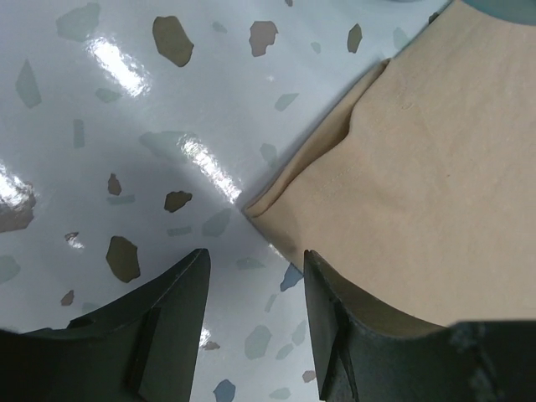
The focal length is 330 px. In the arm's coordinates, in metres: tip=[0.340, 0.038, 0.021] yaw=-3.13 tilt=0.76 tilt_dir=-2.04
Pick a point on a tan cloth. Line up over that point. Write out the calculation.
Tan cloth: at (417, 207)
Spot straight below the gripper: (245, 248)
Error right in the picture ≈ 0.114 m
Error up in the picture ≈ 0.012 m
Picture right, in the arm's axes = (cos(yaw), sin(yaw)) = (cos(-3.13), sin(-3.13)) = (-1.000, -0.012)
Picture up, in the arm's axes = (-sin(yaw), cos(yaw)) = (0.012, -1.000)
Move = error right × picture right + error up × picture up = 0.114 × (-1.000, -0.012) + 0.012 × (0.012, -1.000) = (-0.114, -0.013) m
Goal = tip + move = (0.340, 0.038) + (-0.114, -0.013) = (0.226, 0.025) m
Length of the move = √((-0.114)² + (-0.013)²) = 0.115 m
Lined up before the move (within 0.02 m)? 0.115 ≥ 0.02, so no
